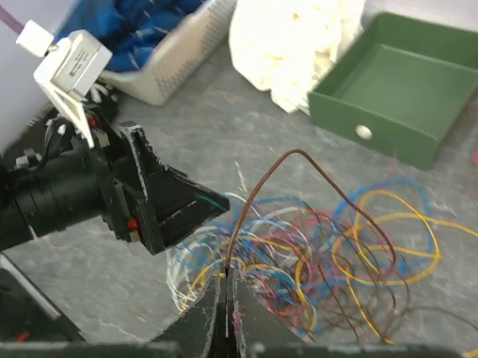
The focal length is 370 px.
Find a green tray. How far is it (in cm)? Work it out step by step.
Position in the image: (405, 80)
Edges: (349, 48), (460, 112)
Apparent size = sqrt((460 - 349)**2 + (112 - 48)**2) = 128 px
Physical size ~ 18.6 cm
Distance = focal length * physical size / apparent size = 370 * 18.6 / 128 = 53.8 cm
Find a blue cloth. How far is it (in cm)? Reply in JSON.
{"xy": [131, 27], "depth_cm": 54.7}
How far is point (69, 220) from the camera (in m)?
0.280
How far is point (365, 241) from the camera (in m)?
0.466
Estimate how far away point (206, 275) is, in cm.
49.4
